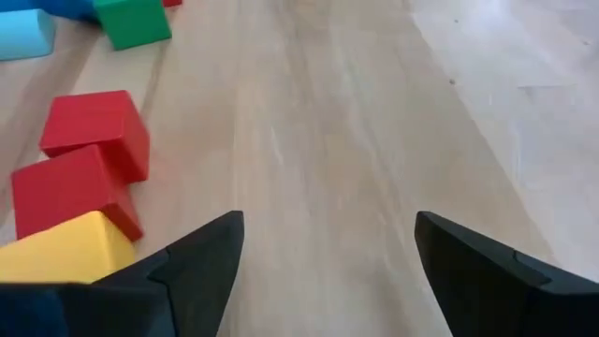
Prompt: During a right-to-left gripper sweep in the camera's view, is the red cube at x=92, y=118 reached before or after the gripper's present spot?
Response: After.

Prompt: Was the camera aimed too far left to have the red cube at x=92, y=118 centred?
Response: No.

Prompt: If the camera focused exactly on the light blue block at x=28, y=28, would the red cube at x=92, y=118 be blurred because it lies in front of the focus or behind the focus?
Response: In front of the focus.

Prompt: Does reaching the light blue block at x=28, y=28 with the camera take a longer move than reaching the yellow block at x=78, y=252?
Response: Yes.

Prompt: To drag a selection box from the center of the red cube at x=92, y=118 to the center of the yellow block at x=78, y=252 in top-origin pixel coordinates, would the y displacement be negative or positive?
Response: Positive.

